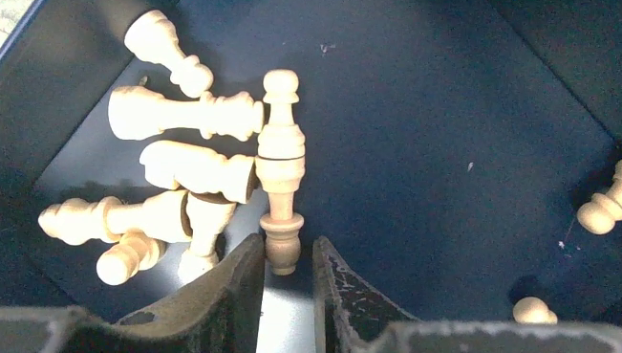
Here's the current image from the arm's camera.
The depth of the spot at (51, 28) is 10 centimeters.
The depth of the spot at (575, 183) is 14 centimeters.
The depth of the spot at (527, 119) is 14 centimeters.
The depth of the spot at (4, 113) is 10 centimeters.
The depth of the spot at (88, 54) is 12 centimeters.
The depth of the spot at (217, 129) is 13 centimeters.
